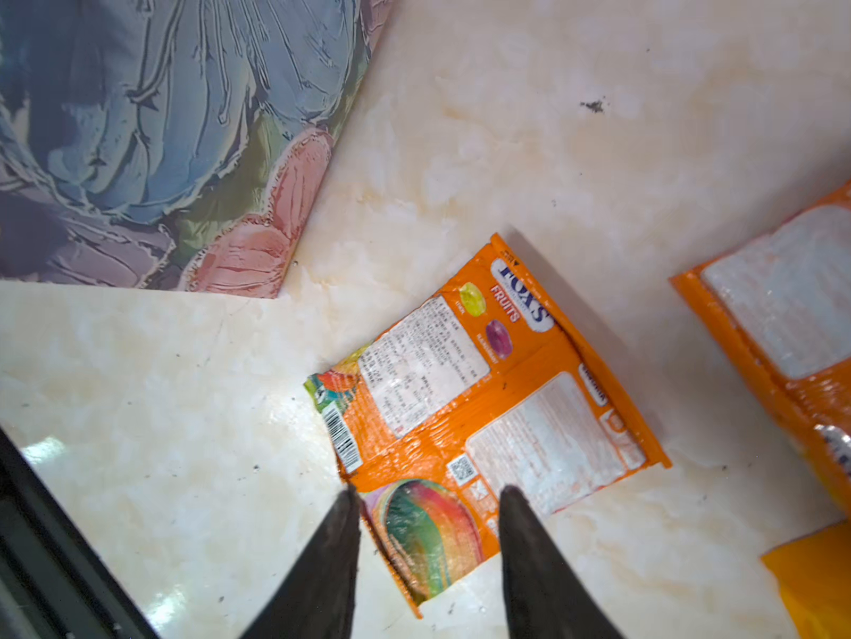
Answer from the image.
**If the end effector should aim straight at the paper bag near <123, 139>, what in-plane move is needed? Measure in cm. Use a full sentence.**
The end effector points straight at the paper bag near <123, 139> after shifting 10.3 centimetres left and 7.9 centimetres up.

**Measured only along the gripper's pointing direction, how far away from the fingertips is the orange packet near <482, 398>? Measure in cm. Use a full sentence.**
Counting only the direction the gripper points, the orange packet near <482, 398> is ahead of the jaw tips by 7.9 centimetres.

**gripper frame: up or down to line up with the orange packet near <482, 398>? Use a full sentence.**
For pointing at the orange packet near <482, 398>, the required vertical shift in the gripper frame is down.

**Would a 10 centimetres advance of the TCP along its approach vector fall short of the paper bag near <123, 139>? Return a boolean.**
False

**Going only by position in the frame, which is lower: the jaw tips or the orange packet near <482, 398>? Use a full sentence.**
In the frame, the jaw tips appear lower than the orange packet near <482, 398>.

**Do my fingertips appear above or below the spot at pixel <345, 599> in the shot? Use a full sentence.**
The fingertips appear above the spot at pixel <345, 599> in the shot.

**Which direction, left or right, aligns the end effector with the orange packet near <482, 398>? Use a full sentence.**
For alignment with the orange packet near <482, 398>, the direction of travel is right.

